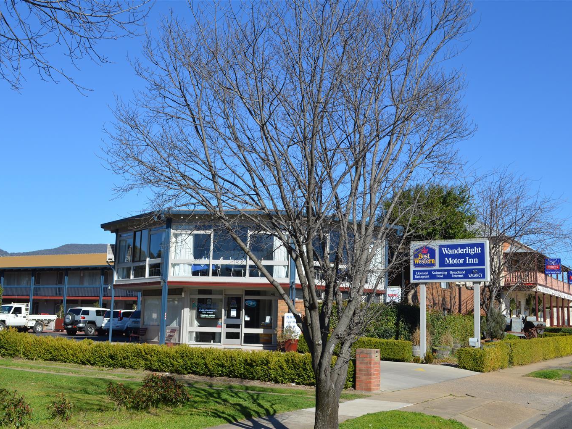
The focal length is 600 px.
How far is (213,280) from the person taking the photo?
24497 millimetres

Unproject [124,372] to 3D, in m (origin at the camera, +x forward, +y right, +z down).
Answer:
(16.99, -4.52, 4.43)

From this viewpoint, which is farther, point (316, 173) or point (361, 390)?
point (361, 390)

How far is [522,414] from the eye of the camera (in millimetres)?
12621

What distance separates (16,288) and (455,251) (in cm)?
4490

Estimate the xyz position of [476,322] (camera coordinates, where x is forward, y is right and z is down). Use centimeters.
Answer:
(2166, 689, 388)

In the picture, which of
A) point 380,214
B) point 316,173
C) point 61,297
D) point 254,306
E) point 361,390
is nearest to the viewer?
point 316,173

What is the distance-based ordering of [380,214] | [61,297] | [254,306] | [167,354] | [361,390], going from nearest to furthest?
[380,214]
[361,390]
[167,354]
[254,306]
[61,297]

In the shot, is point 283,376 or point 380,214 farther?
point 283,376

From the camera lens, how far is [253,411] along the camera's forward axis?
11.1 metres

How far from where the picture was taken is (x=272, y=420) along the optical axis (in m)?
10.5

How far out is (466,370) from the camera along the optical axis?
1956 cm

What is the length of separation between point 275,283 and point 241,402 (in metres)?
4.92

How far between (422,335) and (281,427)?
13.0 m

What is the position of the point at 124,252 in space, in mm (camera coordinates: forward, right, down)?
(28545, -7572, 1775)

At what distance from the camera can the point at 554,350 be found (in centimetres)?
2718

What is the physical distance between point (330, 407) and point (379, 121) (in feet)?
12.5

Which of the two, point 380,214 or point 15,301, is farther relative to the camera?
point 15,301

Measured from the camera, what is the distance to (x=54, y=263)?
53364 millimetres

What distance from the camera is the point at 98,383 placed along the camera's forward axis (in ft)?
46.0

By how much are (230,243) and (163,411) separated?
40.5ft

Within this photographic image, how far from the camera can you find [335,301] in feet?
26.8

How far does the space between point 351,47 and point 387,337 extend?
17608 millimetres
